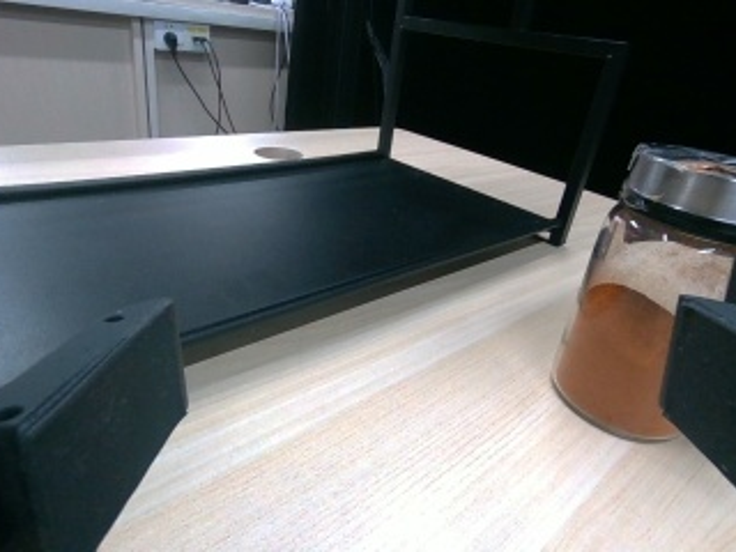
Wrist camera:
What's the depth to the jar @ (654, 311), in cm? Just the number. 17.9
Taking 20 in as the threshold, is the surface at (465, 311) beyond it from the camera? no
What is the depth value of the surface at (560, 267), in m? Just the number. 0.352
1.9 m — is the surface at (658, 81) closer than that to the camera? yes
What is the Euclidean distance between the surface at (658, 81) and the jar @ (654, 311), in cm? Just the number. 82.6
